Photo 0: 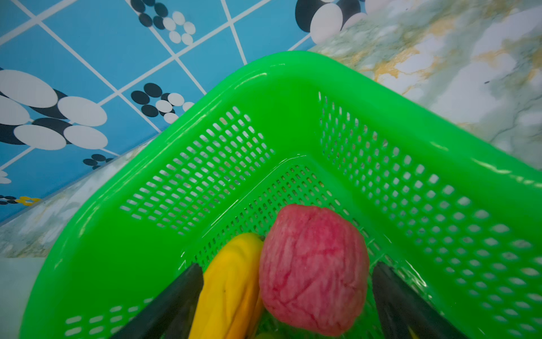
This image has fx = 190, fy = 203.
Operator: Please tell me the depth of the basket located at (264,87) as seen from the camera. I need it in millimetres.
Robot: 156
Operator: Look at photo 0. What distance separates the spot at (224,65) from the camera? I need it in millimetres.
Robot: 307
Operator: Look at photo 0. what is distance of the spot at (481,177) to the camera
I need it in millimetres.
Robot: 78
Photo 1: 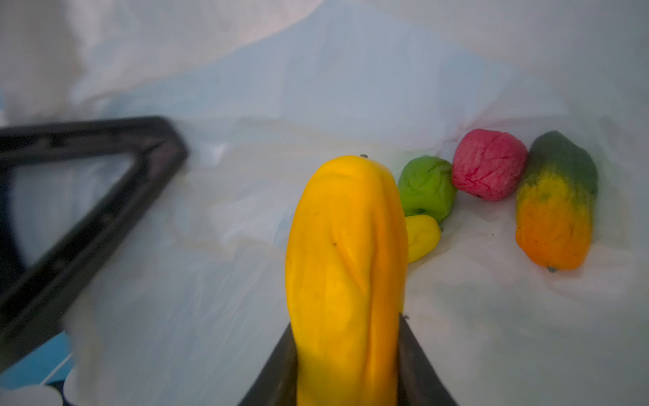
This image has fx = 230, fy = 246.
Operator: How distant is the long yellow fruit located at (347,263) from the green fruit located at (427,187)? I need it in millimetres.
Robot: 185
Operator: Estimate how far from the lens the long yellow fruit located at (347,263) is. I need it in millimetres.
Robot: 77
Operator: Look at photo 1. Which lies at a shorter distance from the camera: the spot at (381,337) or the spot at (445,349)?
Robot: spot at (381,337)
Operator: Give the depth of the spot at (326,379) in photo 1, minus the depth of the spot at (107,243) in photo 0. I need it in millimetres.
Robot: -87
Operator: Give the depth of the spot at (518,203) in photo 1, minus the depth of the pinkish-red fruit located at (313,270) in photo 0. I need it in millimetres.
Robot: 103
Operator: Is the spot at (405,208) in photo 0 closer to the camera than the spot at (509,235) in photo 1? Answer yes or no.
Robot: Yes
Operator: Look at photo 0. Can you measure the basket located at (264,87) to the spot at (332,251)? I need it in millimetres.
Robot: 124
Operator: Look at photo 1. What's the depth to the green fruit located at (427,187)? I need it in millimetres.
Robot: 238
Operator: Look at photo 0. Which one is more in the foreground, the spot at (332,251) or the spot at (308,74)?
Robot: spot at (332,251)
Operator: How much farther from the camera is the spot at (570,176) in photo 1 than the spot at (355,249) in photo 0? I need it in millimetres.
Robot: 76
